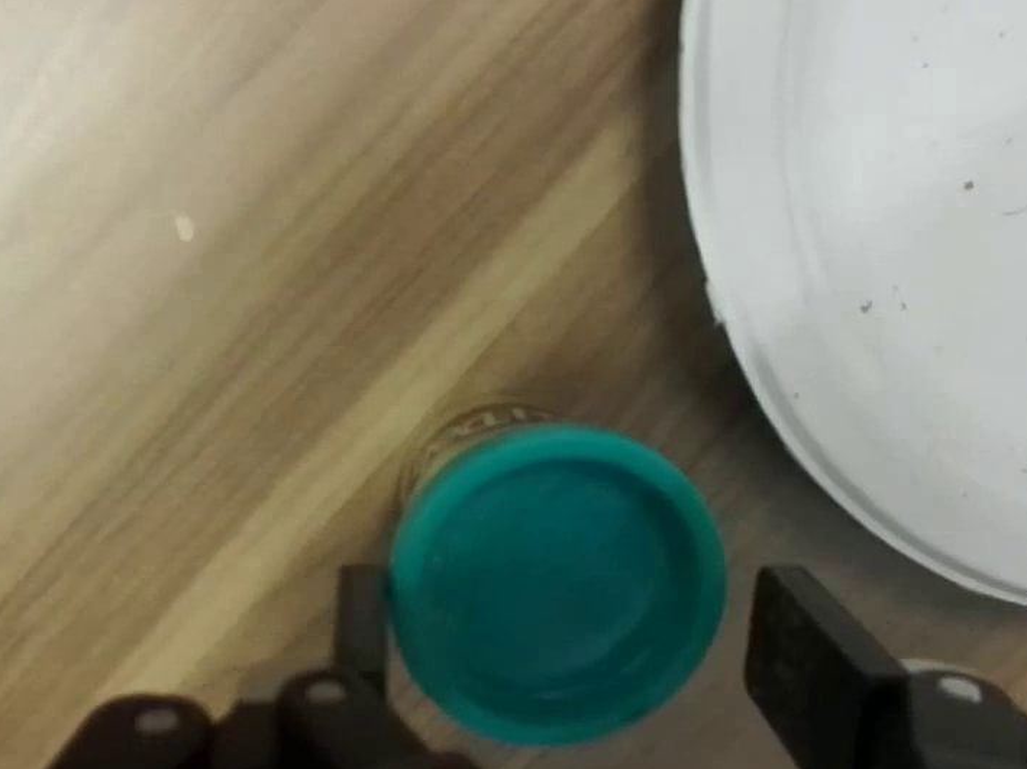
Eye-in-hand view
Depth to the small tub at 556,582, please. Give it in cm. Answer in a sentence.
In camera coordinates, the small tub at 556,582 has a depth of 16.2 cm.
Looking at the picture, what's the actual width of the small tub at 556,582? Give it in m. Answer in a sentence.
The span of the small tub at 556,582 from edge to edge is 0.051 m.
